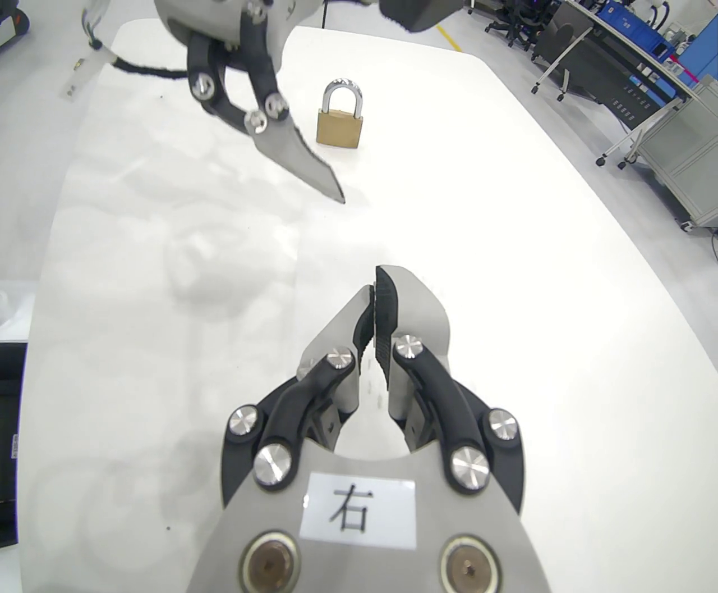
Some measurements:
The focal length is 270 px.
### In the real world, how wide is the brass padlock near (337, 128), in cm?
Somewhere near 4.0 cm.

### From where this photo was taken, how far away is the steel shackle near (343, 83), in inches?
The camera is 9.3 in from the steel shackle near (343, 83).

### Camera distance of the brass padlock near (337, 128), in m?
Roughly 0.267 m from the viewpoint.

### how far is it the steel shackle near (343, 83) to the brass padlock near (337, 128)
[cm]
Roughly 4.0 cm.

